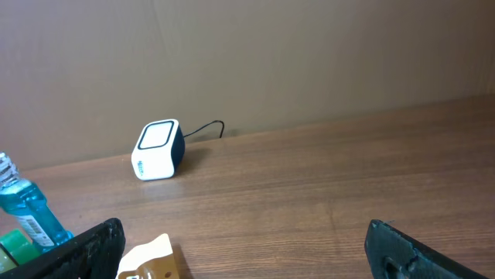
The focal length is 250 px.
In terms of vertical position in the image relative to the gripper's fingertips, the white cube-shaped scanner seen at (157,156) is further up.
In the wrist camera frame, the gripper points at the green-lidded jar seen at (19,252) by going down.
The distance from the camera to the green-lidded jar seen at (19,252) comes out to 32.6 centimeters.
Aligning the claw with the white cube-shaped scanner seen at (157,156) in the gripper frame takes 17.8 centimeters to the left and 16.8 centimeters down.
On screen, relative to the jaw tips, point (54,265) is lower.
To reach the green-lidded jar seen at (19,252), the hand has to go left.
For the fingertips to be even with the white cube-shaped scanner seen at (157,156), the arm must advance 36.8 centimeters.
